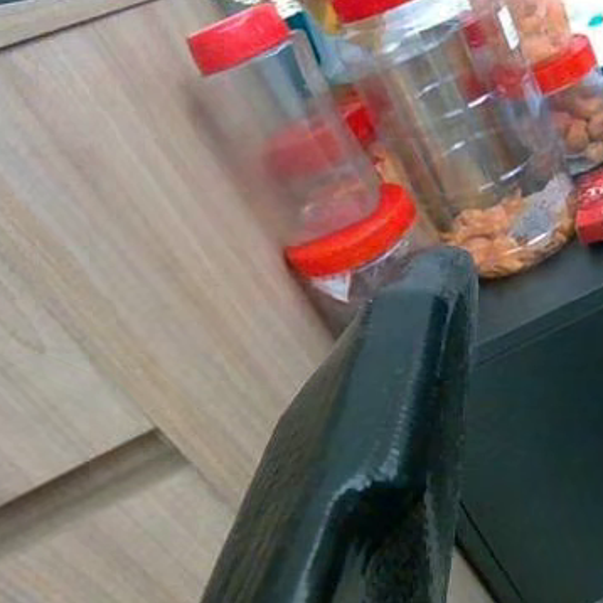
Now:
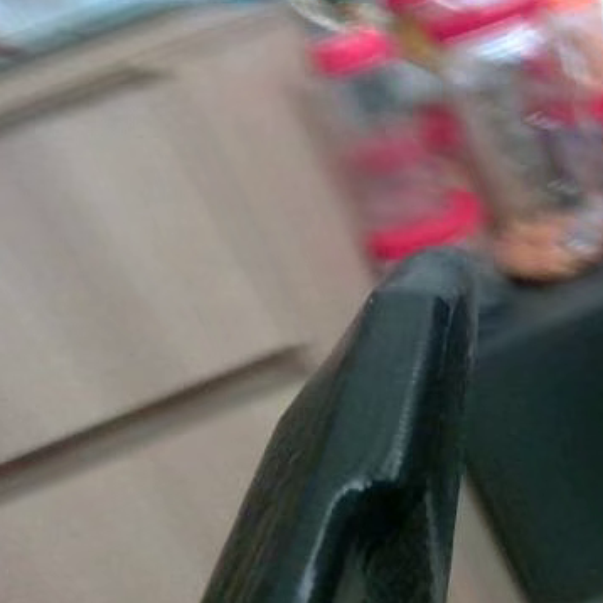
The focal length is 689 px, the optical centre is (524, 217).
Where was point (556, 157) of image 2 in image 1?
[504, 136]
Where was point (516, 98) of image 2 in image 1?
[454, 70]
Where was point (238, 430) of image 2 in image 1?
[97, 523]
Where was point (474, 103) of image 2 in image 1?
[404, 80]
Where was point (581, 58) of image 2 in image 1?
[529, 18]
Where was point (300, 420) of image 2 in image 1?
on the gripper
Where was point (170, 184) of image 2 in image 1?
out of view
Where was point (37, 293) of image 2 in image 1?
out of view
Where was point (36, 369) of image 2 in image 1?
out of view
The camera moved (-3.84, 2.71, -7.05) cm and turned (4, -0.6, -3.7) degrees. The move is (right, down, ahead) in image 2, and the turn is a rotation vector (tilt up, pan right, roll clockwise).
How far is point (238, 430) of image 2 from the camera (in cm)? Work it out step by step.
Match in image 1: (97, 523)
Lens distortion: small
With the camera's turn undone = (97, 523) rotated by (-4, 0.6, 3.7) degrees = (72, 551)
Shift in x = 72 - 238 = -166 px
Pixels from centre = 72 - 524 = -452 px
Depth = (focal length × move right - pixels from centre × move ahead) / shift = (689 × (-3.84) - (-452) × (-7.05)) / (-166) = (-2645.76 - 3186.6) / (-166) = -5832.36 / (-166) = 35.1 cm
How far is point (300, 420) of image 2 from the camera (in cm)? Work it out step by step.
Match in image 1: it moves with the camera, so can't triangulate
Depth by eye ≈ 6.4 cm
